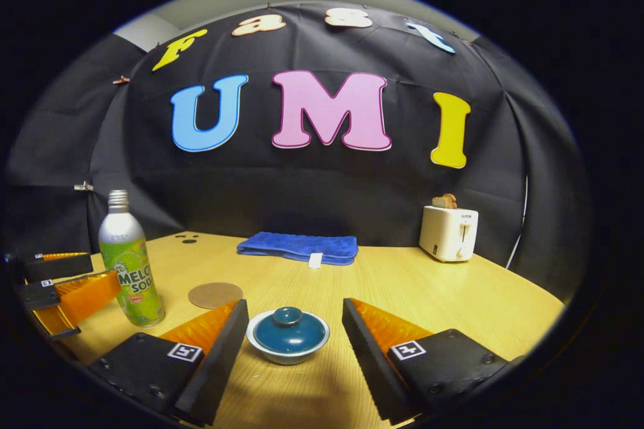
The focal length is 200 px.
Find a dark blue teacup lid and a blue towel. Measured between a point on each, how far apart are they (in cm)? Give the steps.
Dark blue teacup lid: at (288, 331), depth ≈ 15.5 cm
Blue towel: at (291, 246), depth ≈ 62.4 cm
Gap across the image ≈ 1.3 cm
Depth gap = 62.4 − 15.5 = 46.9 cm
Total distance = √(gap across the image² + depth gap²) = √(1.3² + 46.9²) = 46.9 cm
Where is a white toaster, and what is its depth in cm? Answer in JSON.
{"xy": [448, 234], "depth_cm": 42.9}
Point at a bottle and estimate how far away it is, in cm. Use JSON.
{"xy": [129, 263], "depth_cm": 16.2}
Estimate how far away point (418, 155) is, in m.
0.550
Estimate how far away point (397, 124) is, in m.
0.530
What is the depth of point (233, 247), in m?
0.670
